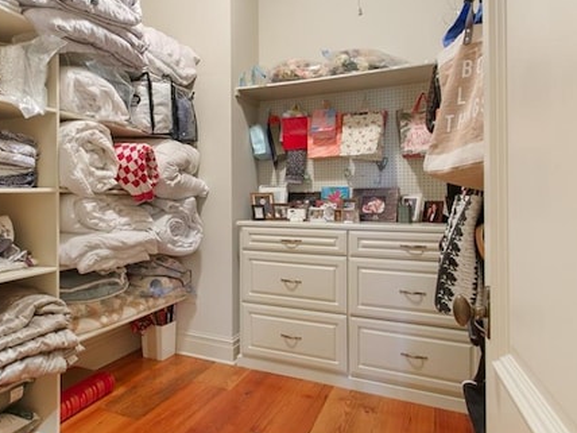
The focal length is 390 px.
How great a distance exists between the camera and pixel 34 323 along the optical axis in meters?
1.34

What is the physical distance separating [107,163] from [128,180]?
13cm

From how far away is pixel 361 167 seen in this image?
102 inches

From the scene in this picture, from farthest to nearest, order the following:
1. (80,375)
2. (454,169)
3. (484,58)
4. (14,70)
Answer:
(80,375), (14,70), (454,169), (484,58)

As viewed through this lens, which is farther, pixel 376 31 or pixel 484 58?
pixel 376 31

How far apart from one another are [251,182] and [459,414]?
1717mm

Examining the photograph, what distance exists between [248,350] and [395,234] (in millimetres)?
1103

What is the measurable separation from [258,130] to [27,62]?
144cm

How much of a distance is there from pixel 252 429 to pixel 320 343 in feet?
2.08

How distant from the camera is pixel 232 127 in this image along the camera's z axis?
2.39 metres

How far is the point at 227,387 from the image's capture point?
6.83 feet

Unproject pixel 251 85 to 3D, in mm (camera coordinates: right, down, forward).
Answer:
(-244, -811, 2396)

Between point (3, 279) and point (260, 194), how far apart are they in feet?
5.11

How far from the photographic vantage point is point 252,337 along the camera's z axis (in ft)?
7.69

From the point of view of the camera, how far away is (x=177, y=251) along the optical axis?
2.19 metres

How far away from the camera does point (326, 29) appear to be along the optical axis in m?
2.68

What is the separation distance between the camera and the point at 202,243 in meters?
2.46

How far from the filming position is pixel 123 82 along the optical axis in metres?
1.94

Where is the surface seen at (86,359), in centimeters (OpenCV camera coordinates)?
(-118, 83, 212)

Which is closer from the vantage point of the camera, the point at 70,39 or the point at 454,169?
the point at 454,169

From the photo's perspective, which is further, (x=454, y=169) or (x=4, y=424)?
(x=4, y=424)

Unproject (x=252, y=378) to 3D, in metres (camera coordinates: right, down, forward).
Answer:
(-0.22, 0.93, 2.22)

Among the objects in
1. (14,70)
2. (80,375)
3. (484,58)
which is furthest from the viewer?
(80,375)
